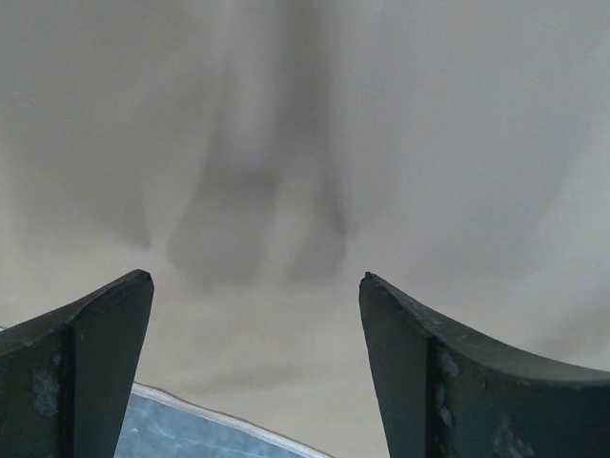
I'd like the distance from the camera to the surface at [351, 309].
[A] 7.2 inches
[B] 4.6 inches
A
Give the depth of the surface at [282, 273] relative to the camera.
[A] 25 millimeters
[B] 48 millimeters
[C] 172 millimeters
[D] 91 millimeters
C
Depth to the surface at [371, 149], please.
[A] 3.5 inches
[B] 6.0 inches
B
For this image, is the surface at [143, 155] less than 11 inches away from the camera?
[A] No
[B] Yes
B
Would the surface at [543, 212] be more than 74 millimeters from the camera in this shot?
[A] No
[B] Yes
B
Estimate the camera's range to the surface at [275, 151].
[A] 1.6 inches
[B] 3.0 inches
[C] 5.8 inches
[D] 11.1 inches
C
